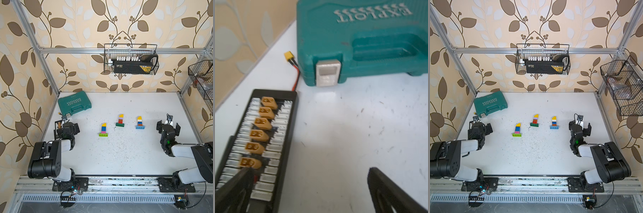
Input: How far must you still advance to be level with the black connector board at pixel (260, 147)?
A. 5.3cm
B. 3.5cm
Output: B. 3.5cm
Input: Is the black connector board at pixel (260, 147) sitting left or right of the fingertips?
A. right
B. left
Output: B. left
